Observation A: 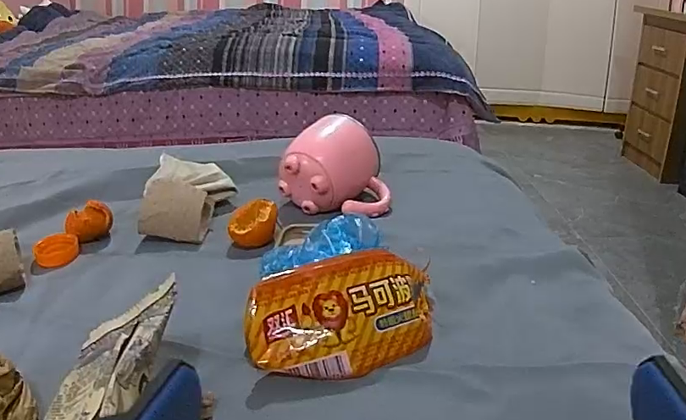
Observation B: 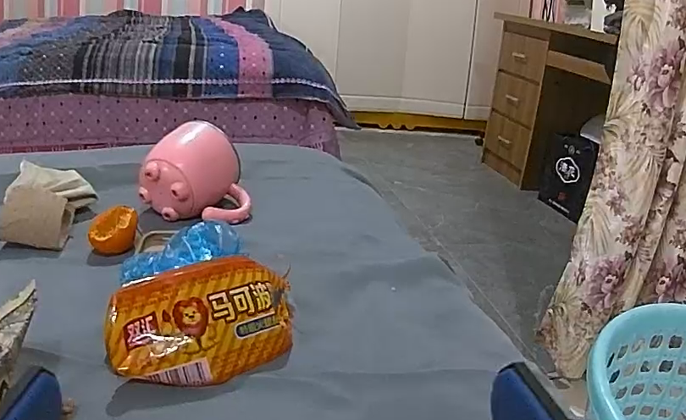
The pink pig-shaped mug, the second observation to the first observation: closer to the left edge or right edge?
Right edge

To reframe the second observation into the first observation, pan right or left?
Left

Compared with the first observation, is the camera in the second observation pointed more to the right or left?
Right

